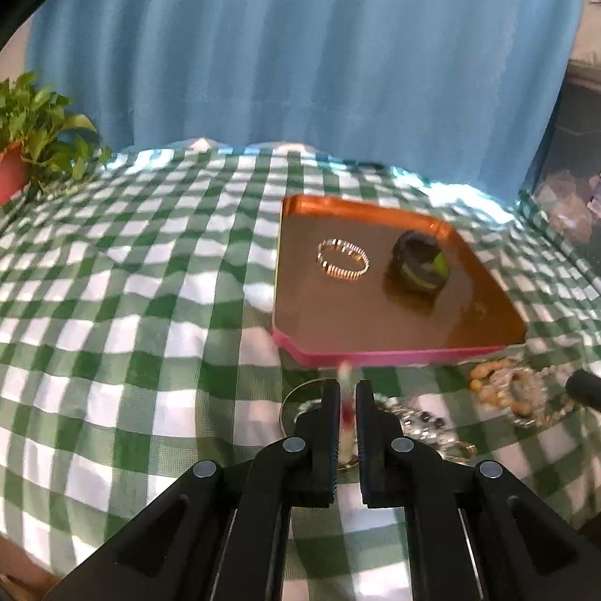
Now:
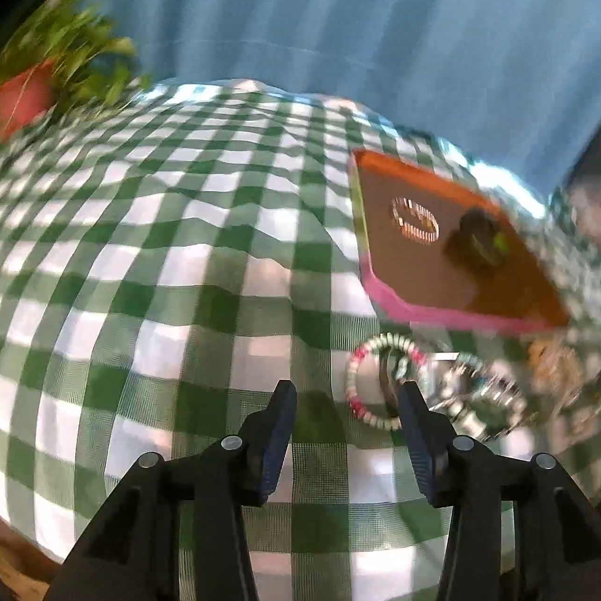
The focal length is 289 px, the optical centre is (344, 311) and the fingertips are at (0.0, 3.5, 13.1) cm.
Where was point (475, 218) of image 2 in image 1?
[403, 244]
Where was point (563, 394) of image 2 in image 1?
[518, 416]
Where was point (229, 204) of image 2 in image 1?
[162, 274]
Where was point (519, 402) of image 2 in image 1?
[448, 436]
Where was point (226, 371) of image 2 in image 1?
[150, 420]
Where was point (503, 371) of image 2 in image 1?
[432, 405]
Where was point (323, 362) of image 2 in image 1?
[227, 411]
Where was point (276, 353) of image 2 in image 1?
[185, 404]
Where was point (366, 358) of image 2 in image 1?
[270, 406]
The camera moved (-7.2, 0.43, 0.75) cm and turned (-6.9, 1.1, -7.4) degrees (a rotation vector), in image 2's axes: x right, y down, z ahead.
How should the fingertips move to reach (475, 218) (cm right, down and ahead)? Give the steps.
Match in image 1: (403, 244)
Lens distortion: too large to triangulate
Depth by eye: about 27.9 cm
Right of the camera: about 14.1 cm
Down from the camera: about -10.1 cm
Offset = (right, down, depth) - fingertips = (14.1, -10.1, 27.9) - (0.0, 3.5, 13.1) = (14.1, -13.6, 14.8) cm
Between the fingers? no
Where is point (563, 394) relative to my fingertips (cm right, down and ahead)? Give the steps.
Match in image 1: (518, 416)
Lens distortion: too large to triangulate
Depth by eye: about 20.8 cm
Right of the camera: about 20.8 cm
Down from the camera: about 7.9 cm
Offset = (right, down, depth) - fingertips = (20.8, 7.9, 20.8) - (0.0, 3.5, 13.1) = (20.8, 4.4, 7.7) cm
Between the fingers? no
